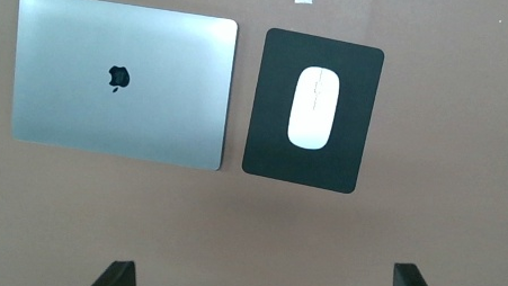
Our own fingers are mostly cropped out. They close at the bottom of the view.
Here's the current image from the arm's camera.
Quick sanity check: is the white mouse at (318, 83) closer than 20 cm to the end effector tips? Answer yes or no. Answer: no
